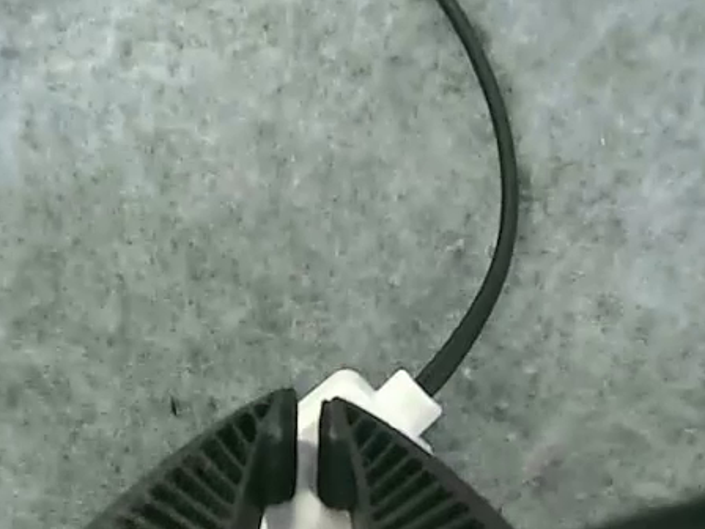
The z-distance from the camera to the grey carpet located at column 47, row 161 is 6 in.
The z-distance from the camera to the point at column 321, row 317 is 6 in.
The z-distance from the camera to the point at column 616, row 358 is 6 in.
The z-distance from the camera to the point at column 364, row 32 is 6 in.
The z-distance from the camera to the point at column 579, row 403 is 6 in.
